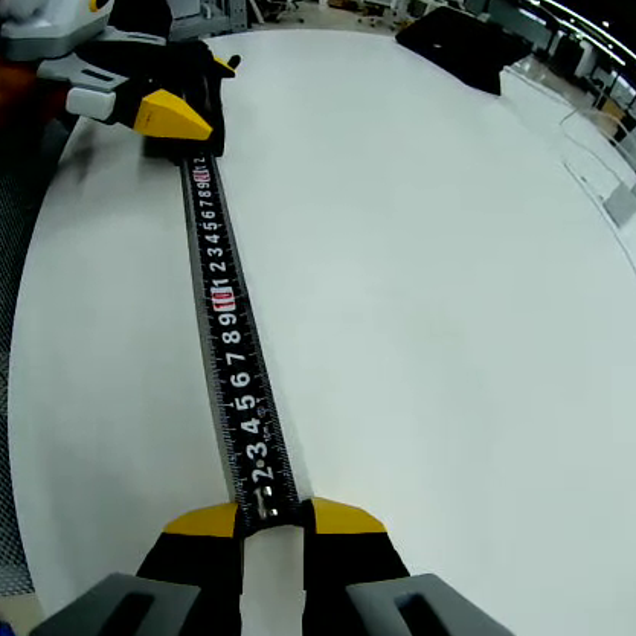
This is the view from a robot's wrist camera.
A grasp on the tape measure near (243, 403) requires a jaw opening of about 23 mm.
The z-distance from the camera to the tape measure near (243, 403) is 123 mm.
